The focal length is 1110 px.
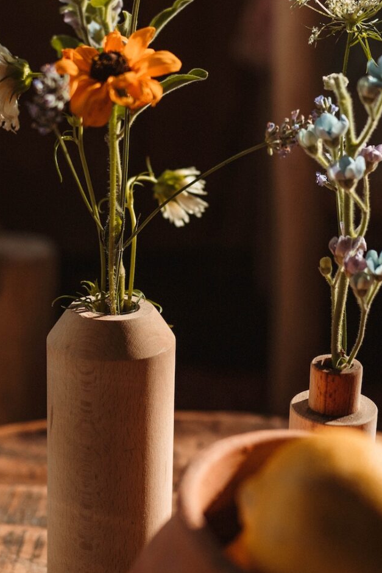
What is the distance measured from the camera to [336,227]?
1819 mm

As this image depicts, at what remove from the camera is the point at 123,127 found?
2.00ft

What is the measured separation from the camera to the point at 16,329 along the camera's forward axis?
142cm

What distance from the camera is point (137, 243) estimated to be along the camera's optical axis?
2407 mm

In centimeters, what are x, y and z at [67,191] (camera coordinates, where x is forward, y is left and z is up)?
(232, 26, 20)

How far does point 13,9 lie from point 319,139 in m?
1.72

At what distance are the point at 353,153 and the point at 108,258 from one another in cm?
15

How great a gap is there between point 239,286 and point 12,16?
0.72m

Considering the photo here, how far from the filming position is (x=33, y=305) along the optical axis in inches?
55.8

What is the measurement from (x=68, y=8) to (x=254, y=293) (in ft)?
5.67

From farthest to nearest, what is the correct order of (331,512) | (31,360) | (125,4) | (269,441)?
(125,4) > (31,360) > (269,441) > (331,512)

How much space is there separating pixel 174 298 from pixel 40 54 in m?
0.57

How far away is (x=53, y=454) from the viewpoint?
0.66 meters

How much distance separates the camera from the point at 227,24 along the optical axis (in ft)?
7.43

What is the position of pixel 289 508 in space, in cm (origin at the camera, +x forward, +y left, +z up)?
(49, -4, -10)

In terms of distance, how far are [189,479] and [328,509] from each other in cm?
8

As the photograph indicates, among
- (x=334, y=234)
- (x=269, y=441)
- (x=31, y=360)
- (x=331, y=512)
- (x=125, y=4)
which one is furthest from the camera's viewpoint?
(x=125, y=4)

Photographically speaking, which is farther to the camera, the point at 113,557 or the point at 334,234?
the point at 334,234

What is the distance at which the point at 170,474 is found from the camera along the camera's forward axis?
0.68 metres

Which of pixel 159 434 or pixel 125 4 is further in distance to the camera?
pixel 125 4

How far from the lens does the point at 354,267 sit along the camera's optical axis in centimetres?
60

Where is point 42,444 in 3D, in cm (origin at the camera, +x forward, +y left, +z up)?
(92, 12, -13)

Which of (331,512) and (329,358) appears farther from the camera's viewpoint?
(329,358)
